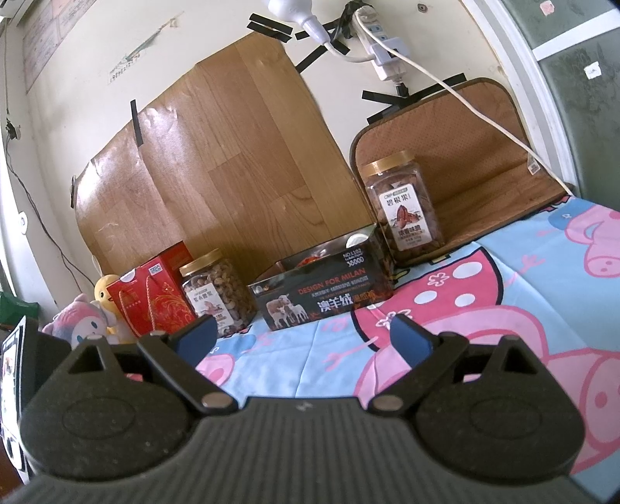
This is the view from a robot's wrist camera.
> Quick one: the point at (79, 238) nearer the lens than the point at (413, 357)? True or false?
False.
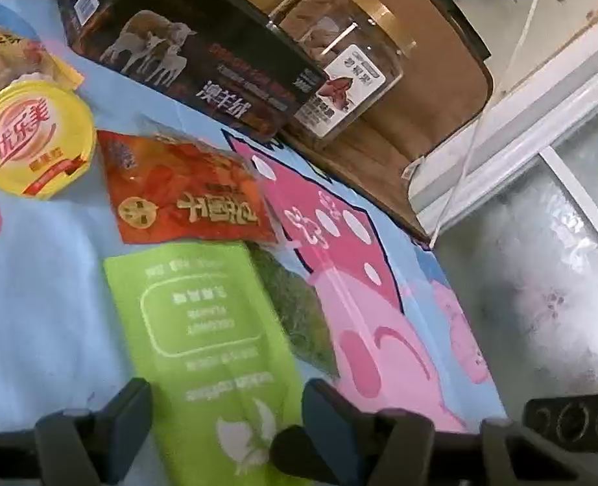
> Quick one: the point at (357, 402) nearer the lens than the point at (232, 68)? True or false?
True.
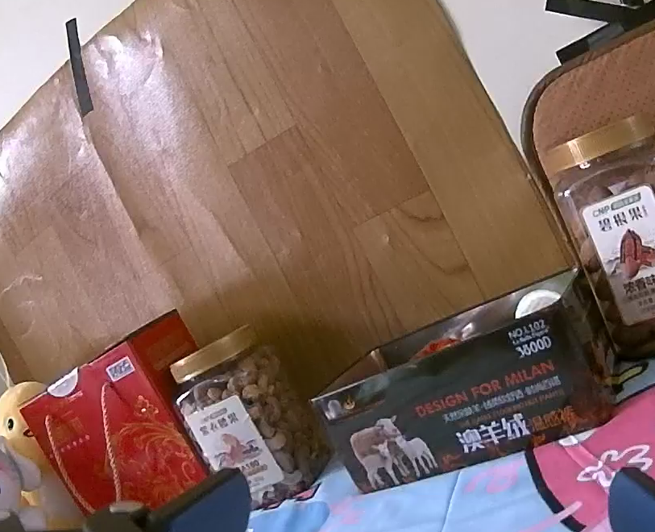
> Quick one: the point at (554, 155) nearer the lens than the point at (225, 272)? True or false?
True.
